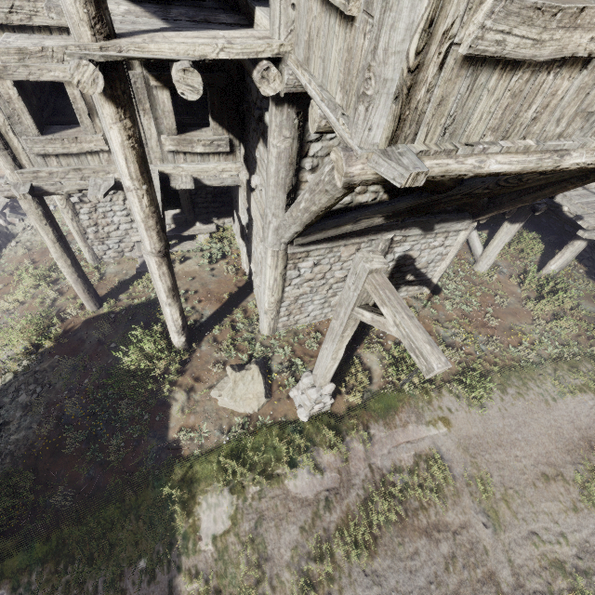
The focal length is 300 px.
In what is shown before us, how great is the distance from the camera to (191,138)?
6.27m

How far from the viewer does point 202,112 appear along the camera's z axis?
874cm

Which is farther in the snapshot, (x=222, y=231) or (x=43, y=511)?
(x=222, y=231)

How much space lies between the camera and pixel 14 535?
5.93 m

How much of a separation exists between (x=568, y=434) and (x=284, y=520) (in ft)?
21.6

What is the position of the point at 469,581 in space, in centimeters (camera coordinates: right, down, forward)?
(300, 494, 517)

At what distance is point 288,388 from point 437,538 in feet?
13.2

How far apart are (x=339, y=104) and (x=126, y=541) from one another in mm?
7724

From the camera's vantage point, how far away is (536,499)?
5953 mm

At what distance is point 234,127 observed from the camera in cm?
645

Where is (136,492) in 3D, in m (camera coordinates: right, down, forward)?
(-3.24, 3.92, 5.98)

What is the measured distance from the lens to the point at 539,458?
6398mm

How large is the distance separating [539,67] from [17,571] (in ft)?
33.3

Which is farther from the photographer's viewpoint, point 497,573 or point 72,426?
point 72,426

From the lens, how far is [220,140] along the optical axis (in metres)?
6.50

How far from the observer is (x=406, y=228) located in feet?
21.6

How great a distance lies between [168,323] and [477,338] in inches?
323

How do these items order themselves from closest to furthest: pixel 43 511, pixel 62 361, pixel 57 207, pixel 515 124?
pixel 515 124
pixel 43 511
pixel 62 361
pixel 57 207

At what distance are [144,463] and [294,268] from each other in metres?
5.36

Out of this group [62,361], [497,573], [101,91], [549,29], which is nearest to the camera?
[549,29]

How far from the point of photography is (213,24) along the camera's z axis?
4211 millimetres

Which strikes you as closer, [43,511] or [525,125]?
[525,125]

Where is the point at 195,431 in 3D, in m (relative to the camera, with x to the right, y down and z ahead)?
(-2.31, 3.05, 6.76)
